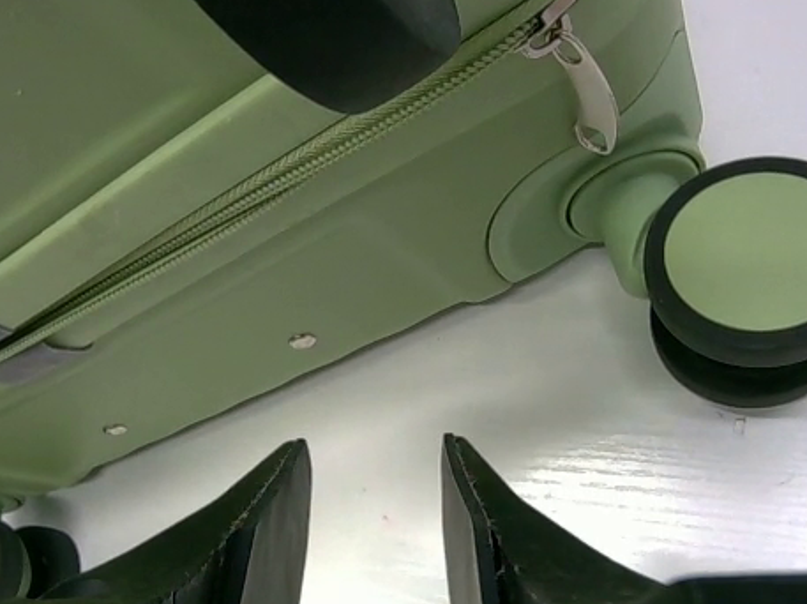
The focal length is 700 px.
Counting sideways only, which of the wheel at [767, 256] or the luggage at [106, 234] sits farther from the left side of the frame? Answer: the wheel
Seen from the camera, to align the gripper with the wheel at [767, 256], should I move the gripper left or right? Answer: right
